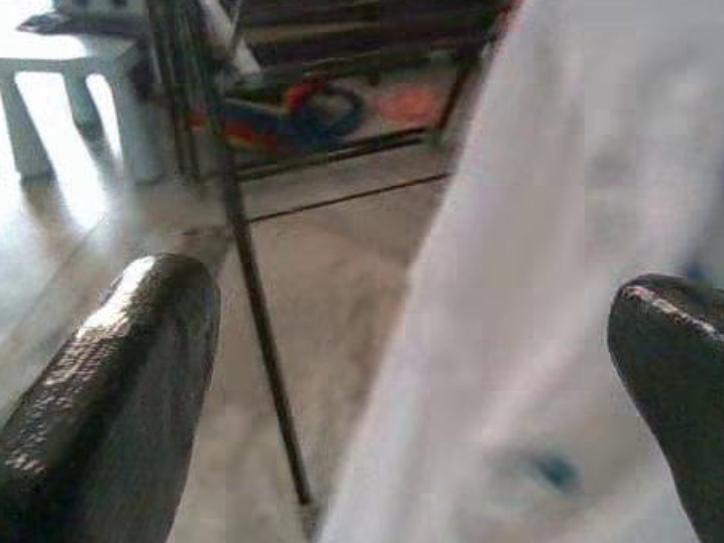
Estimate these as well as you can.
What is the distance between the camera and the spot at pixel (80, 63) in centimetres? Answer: About 117.8 cm
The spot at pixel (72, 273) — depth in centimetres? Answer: About 114.6 cm
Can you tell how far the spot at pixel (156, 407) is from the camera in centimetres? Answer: About 7.5 cm
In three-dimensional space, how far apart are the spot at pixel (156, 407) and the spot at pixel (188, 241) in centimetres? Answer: About 116.5 cm
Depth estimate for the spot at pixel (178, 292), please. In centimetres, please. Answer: About 8.5 cm
